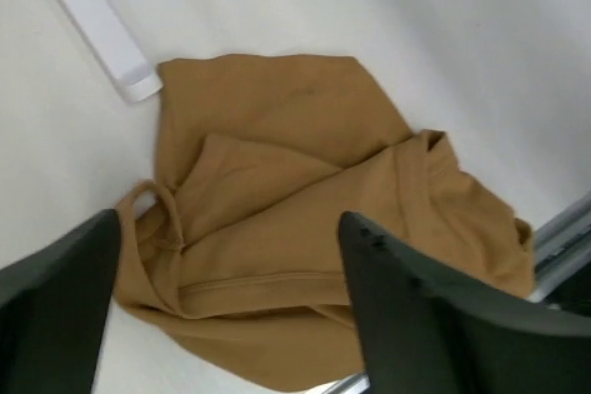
- forward distance from fingertips along the gripper's axis to the brown garment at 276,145: 18.2 cm
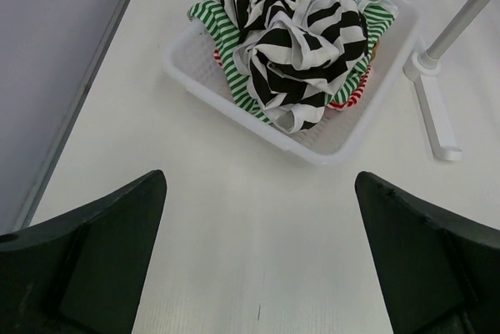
- forward distance from fingertips along the gripper's axis to the striped cloth at 210,12: 32.7 cm
